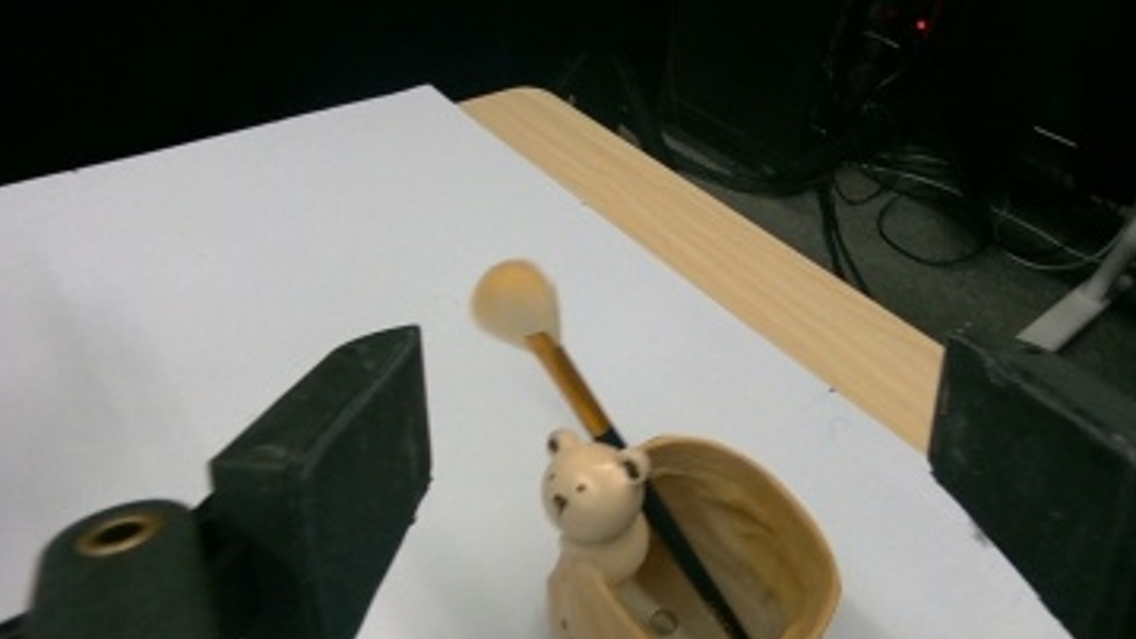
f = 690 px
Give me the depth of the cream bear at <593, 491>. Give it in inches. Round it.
It's 7in away.
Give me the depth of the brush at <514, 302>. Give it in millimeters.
Close to 181mm.
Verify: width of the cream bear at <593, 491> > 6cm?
No.
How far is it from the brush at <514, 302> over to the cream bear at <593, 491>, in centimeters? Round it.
~5cm
